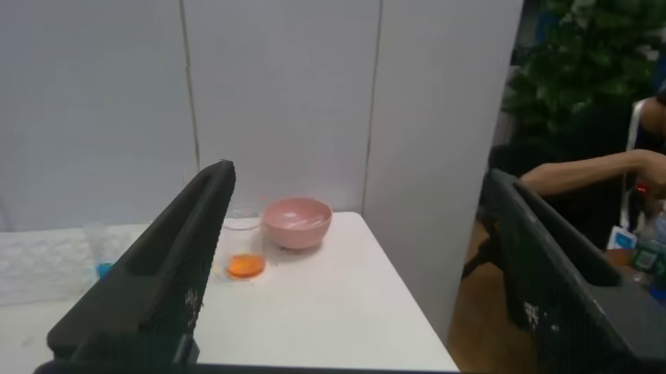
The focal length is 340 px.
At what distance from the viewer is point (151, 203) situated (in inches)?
30.17

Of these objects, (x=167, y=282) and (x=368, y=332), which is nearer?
(x=167, y=282)

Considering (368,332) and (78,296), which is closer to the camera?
(368,332)

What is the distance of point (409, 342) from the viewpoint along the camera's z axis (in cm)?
49.8

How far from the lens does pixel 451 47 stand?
78.3cm

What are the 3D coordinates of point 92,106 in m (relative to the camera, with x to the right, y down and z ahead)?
(-0.472, -0.167, 0.662)

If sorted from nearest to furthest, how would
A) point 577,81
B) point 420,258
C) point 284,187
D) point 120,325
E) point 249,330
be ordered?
point 120,325
point 249,330
point 284,187
point 420,258
point 577,81

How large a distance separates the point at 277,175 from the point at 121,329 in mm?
754

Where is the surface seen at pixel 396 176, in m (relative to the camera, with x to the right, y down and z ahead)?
(0.175, -0.039, 0.895)

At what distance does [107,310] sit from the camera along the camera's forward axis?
6.7cm

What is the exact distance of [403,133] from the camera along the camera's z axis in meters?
0.847

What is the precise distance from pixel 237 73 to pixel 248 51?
49 mm

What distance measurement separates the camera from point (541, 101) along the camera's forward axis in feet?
5.023

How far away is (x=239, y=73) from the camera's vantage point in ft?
2.289

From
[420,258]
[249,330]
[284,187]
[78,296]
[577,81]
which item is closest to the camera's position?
[249,330]

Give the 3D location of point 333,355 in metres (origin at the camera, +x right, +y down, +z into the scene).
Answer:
(0.004, 0.231, 0.471)

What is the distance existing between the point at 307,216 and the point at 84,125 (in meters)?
0.491

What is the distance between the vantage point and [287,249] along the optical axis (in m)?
0.710

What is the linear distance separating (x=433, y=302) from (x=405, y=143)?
612mm

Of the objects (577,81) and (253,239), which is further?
(577,81)

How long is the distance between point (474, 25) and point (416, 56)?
0.154m

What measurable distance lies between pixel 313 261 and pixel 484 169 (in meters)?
0.595

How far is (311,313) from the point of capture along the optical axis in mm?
545
